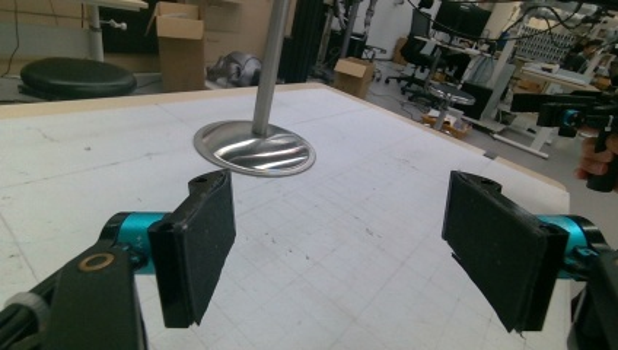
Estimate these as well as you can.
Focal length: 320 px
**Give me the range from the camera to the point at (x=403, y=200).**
35.2 centimeters

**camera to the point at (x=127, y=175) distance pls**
28.3 centimeters

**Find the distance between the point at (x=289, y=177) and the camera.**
34.3 centimeters

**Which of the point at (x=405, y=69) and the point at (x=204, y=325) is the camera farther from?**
the point at (x=405, y=69)

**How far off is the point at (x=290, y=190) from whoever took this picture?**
32.2 centimeters

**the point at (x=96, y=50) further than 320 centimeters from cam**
no

